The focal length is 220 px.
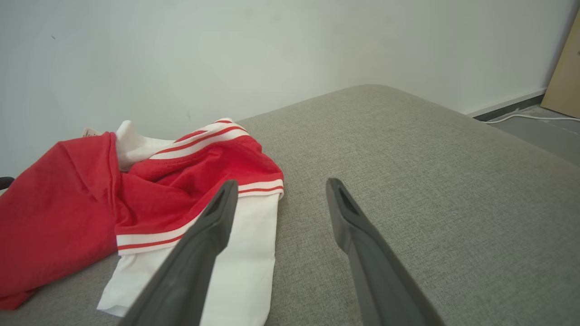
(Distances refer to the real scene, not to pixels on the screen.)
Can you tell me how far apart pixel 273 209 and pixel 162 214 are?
10.5 centimetres

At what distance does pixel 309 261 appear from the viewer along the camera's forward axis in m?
0.168

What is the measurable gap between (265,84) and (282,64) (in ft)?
0.203

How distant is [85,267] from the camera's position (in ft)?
0.654

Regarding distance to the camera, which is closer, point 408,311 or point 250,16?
point 408,311

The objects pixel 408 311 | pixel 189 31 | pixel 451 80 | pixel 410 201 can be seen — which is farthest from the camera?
pixel 451 80

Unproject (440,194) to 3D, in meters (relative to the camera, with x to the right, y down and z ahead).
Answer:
(0.132, 0.027, 0.191)

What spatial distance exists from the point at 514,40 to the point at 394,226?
87.8 centimetres

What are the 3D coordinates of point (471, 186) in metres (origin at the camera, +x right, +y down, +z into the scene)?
(0.160, 0.020, 0.191)

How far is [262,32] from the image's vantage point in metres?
0.495

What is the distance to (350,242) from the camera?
0.080 meters

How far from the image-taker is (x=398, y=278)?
0.207ft

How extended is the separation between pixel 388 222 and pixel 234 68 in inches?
18.96

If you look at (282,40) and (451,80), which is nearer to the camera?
(282,40)

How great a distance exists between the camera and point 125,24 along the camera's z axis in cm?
43.2

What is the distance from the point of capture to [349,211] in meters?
0.089

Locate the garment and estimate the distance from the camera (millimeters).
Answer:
(68, 194), 195 millimeters

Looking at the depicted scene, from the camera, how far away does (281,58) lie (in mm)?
531
